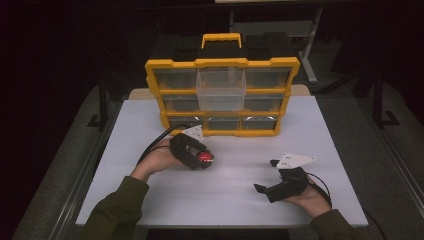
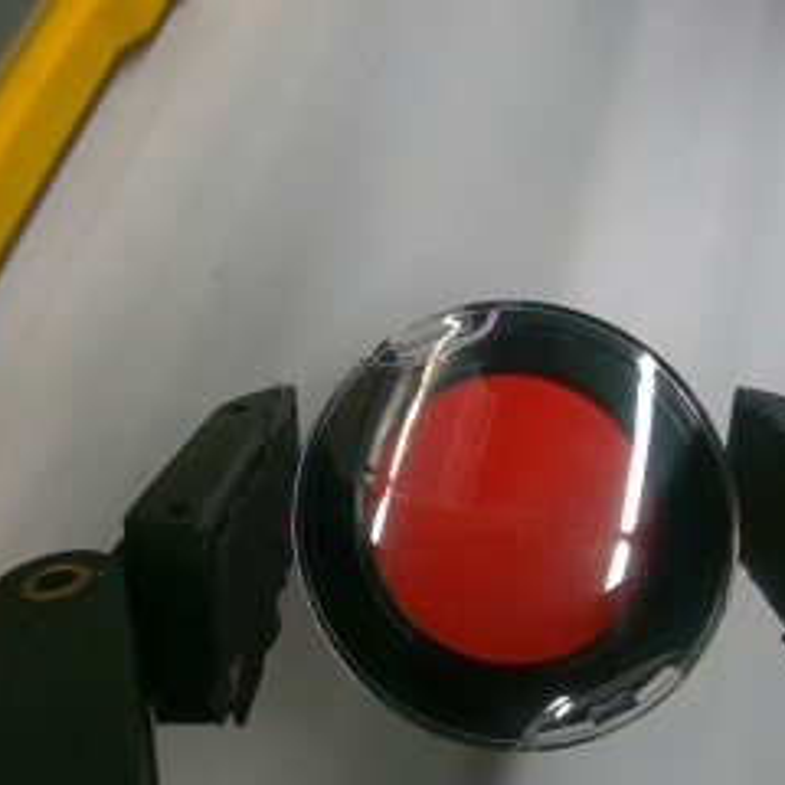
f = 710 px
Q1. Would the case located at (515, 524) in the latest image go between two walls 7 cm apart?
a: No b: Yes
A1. b

